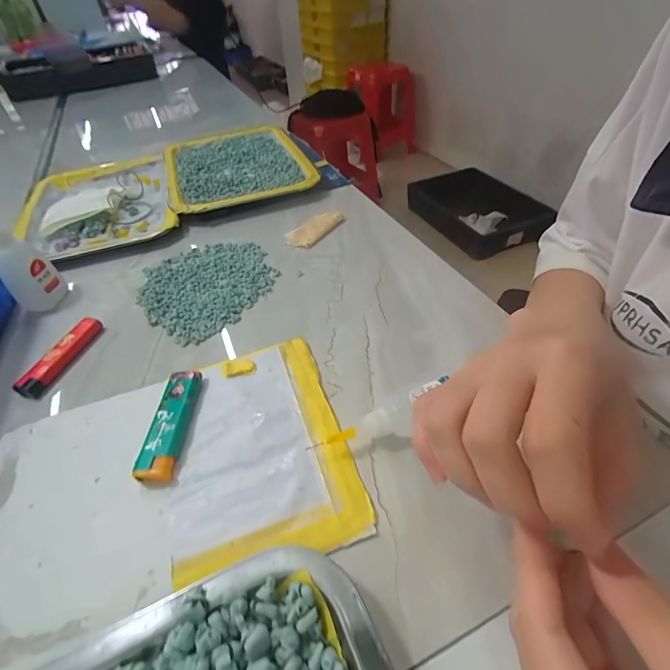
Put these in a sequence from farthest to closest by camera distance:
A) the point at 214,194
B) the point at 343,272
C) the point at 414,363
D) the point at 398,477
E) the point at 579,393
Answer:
1. the point at 214,194
2. the point at 343,272
3. the point at 414,363
4. the point at 398,477
5. the point at 579,393

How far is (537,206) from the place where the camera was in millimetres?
1745

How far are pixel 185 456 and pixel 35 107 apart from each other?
1.662 metres

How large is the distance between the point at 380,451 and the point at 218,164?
52.8 cm

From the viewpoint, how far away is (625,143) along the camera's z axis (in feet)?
0.805

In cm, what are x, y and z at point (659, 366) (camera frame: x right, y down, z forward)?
(17.9, 1.7, 21.0)

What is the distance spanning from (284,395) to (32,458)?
0.166 metres

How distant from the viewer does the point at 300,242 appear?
16.21 inches

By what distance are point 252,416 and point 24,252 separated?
277mm

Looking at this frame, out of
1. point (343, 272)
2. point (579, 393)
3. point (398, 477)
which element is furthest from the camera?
point (343, 272)

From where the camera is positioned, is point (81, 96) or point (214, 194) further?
point (81, 96)

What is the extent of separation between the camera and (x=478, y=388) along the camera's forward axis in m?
0.152

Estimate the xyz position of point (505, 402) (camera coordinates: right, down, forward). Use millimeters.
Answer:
(62, 25, 139)

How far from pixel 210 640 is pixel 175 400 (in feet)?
0.466

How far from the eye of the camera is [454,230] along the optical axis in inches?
77.60

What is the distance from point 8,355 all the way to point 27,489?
15.4 centimetres

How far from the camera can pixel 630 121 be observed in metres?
0.245

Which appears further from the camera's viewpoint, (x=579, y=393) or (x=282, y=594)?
(x=282, y=594)

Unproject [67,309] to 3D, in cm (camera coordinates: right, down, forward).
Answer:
(-25.7, -2.4, 36.4)

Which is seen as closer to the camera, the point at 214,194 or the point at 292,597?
the point at 292,597

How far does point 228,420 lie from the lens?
0.834ft

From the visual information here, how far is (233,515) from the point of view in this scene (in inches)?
8.27

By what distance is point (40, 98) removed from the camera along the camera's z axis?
1.271m
